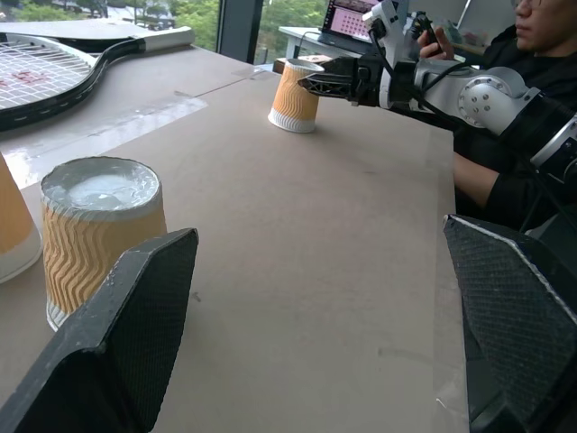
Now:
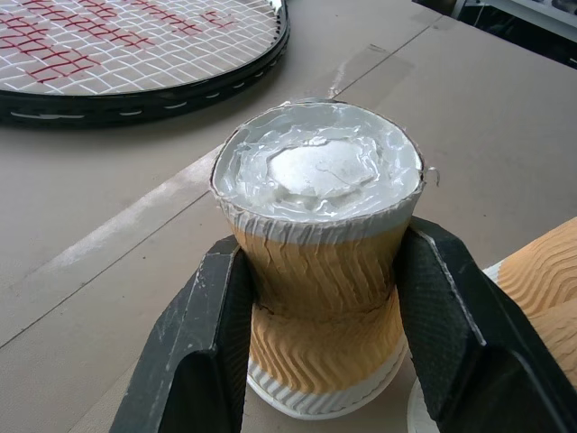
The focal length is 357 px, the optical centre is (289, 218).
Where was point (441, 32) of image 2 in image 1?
[253, 81]
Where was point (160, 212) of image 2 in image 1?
out of view
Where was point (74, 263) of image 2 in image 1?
out of view
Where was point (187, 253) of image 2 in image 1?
out of view
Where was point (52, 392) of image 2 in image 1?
out of view
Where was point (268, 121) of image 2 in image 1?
moved
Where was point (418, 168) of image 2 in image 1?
moved
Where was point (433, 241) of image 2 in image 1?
on the gripper
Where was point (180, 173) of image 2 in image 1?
out of view
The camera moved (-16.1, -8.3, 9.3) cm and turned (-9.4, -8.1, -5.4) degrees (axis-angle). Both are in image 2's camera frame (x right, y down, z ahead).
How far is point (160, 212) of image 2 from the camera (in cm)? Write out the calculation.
Match in image 1: out of view, so can't triangulate
Depth by eye ≈ 18.7 cm
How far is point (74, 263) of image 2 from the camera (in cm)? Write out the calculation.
Match in image 1: out of view, so can't triangulate
Depth by eye ≈ 15.8 cm
